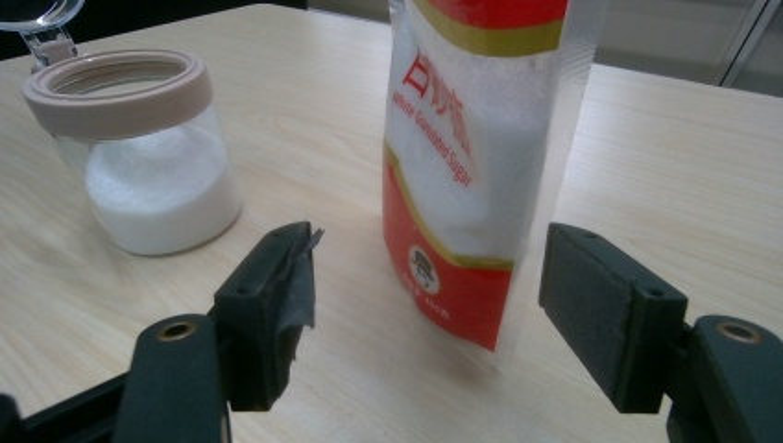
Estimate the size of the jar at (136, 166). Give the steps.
Physical size ≈ 11.1 cm
Edges: (107, 52), (159, 253)
Apparent size = √((159 - 107)² + (253 - 52)²) = 208 px
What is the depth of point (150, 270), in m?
0.22
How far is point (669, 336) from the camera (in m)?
0.07
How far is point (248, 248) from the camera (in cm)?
23.6
